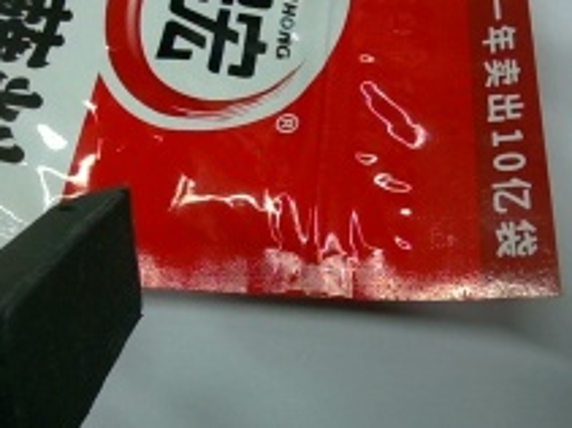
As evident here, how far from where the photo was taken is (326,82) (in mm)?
134

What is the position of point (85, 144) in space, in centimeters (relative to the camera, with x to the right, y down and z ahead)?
(-4.5, -1.6, 13.5)

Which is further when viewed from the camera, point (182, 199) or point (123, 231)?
point (182, 199)

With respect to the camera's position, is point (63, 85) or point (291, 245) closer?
point (291, 245)

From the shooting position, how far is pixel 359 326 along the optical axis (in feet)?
0.378

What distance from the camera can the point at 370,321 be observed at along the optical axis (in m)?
0.116

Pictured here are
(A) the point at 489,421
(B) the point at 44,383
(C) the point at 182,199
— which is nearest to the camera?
(B) the point at 44,383

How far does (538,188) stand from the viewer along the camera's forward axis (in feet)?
0.360

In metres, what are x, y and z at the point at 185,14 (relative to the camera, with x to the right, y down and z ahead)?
(-0.025, -0.051, 0.149)

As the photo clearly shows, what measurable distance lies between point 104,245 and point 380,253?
55mm

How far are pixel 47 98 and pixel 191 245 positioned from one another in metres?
0.052

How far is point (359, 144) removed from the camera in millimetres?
126

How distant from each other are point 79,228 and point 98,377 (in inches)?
0.78

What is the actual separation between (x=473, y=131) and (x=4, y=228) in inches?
3.93

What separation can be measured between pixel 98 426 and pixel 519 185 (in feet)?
0.298

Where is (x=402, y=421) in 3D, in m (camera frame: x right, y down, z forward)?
(0.021, 0.037, 0.108)

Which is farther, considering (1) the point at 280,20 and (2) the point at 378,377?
(1) the point at 280,20

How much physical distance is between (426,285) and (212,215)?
0.151 feet

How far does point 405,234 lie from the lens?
0.377 feet

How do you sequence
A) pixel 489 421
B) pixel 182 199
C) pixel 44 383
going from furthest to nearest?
pixel 182 199
pixel 489 421
pixel 44 383

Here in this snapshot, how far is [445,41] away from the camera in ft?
0.429

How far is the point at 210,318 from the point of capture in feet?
0.389

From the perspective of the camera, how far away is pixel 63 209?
0.083m
